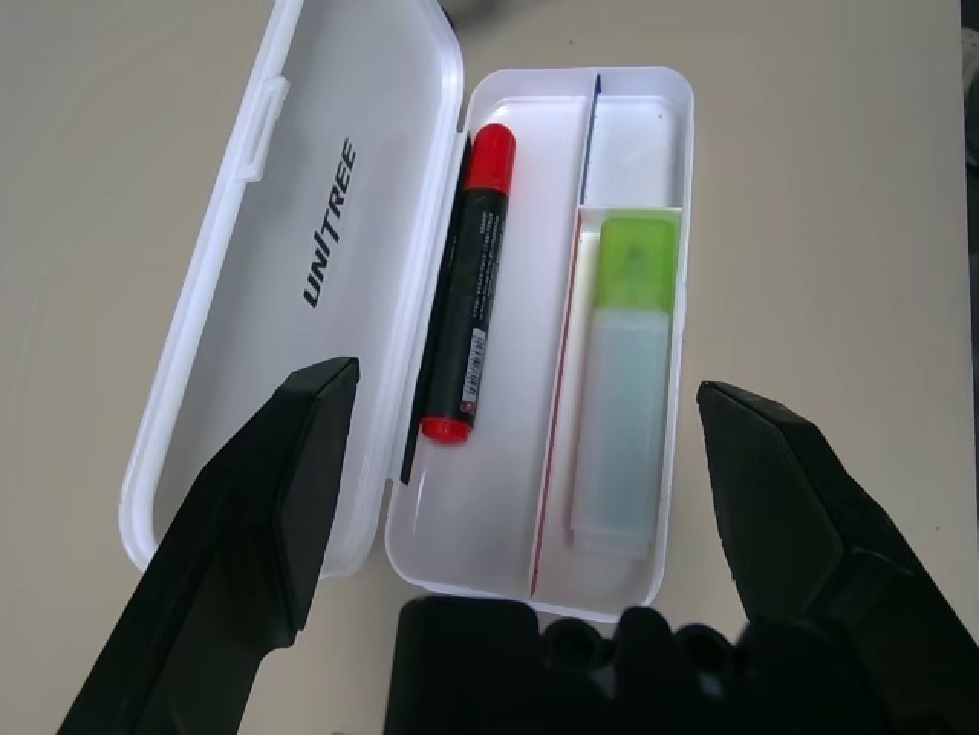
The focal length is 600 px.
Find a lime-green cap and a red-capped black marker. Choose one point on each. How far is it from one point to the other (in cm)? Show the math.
Lime-green cap: pixel (637, 248), depth: about 20.7 cm
Red-capped black marker: pixel (464, 325), depth: about 20.8 cm
Offset across the image: about 6.5 cm
Depth offset = 20.8 - 20.7 = 0.1 cm
Distance = sqrt(offset across the image^2 + depth offset^2) = sqrt(6.5^2 + 0.1^2) = 6.5 cm
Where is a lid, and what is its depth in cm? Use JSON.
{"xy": [334, 238], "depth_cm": 18.0}
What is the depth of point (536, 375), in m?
0.209
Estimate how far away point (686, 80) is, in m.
0.225
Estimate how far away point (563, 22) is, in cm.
26.4
